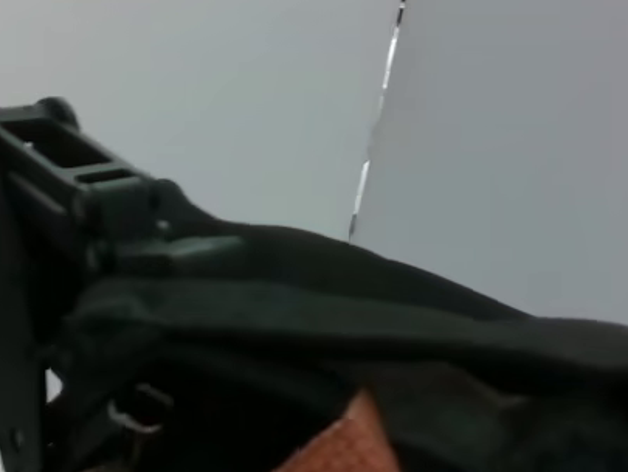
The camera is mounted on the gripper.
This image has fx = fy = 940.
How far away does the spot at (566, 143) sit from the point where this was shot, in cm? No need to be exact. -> Roughly 68 centimeters.
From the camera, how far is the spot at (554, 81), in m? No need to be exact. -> Roughly 0.70 meters.
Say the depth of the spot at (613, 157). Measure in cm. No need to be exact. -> Roughly 64 centimeters.
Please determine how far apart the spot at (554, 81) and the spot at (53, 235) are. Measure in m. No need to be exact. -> Roughly 0.57 meters.
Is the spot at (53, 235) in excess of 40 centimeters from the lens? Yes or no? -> No.
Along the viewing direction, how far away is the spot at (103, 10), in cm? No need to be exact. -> Roughly 77 centimeters.
